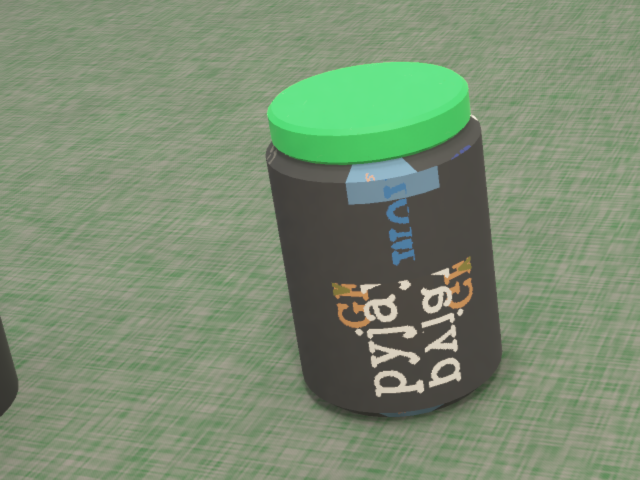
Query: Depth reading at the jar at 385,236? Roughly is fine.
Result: 0.51m.
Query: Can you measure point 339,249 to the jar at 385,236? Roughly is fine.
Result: 0.02m.
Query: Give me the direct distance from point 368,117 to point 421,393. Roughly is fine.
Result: 0.12m.
